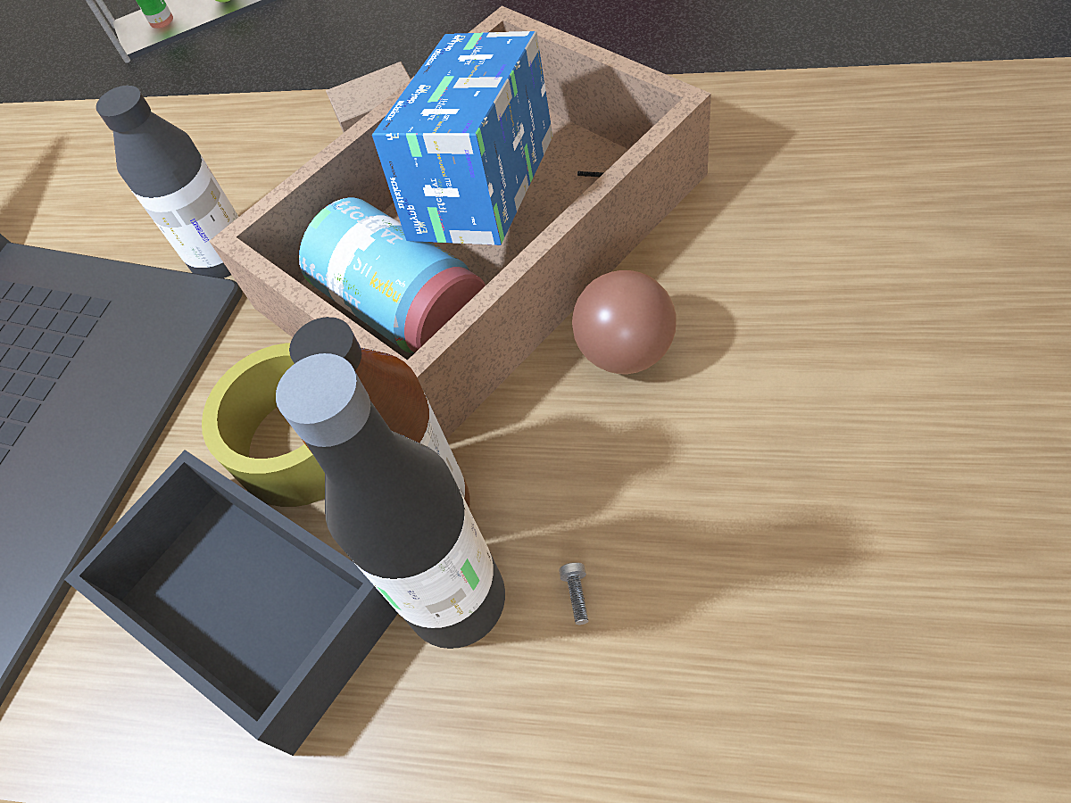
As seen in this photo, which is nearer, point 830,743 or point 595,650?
point 830,743

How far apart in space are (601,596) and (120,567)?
0.290 m

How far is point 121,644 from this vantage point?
0.513 m

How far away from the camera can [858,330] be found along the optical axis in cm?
55.8

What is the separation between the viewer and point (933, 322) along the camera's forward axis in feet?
1.814

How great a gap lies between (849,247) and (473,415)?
28.8cm

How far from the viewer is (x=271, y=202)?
0.590 meters

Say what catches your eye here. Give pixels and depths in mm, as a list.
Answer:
- jar (384,273): 545 mm
- ball (624,322): 513 mm

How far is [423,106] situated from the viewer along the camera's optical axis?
514 millimetres

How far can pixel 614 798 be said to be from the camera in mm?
431

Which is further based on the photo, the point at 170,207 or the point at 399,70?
the point at 399,70

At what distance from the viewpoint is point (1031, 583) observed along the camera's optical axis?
18.04 inches

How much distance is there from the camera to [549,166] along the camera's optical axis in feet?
2.212

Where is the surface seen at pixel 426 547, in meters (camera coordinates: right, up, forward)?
(-0.048, -0.064, 0.371)

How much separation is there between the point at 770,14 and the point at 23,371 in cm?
192.3

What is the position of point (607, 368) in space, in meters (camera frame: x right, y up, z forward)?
(0.046, 0.021, 0.539)

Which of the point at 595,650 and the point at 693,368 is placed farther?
the point at 693,368

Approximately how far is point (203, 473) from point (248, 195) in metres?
0.295
